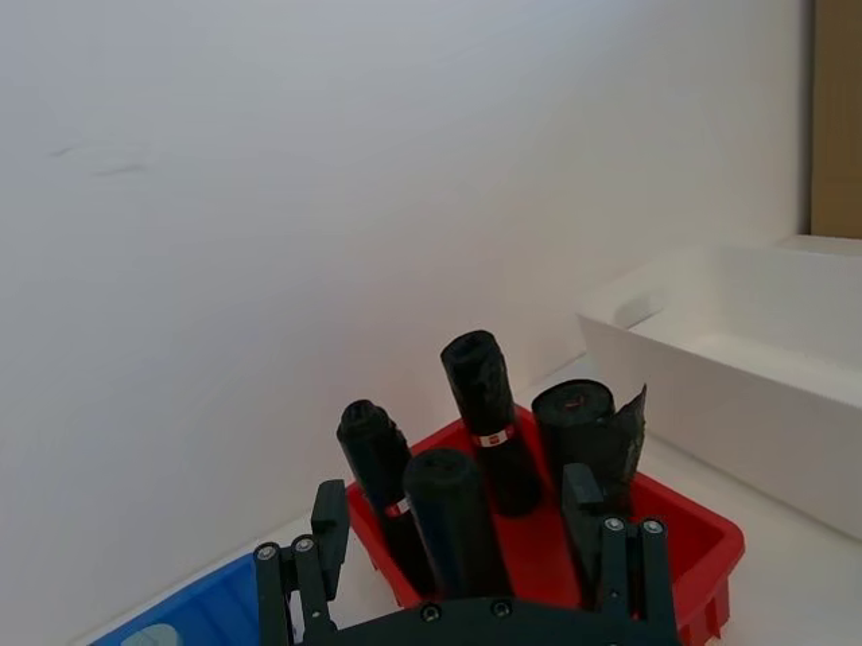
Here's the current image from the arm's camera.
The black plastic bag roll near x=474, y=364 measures 3.7 centimeters across.
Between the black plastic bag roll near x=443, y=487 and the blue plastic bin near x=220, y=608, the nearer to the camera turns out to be the black plastic bag roll.
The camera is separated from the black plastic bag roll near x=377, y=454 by 34.7 centimeters.
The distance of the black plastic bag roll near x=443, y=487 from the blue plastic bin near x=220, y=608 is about 23.7 centimeters.
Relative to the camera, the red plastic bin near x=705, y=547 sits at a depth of 31.9 centimeters.
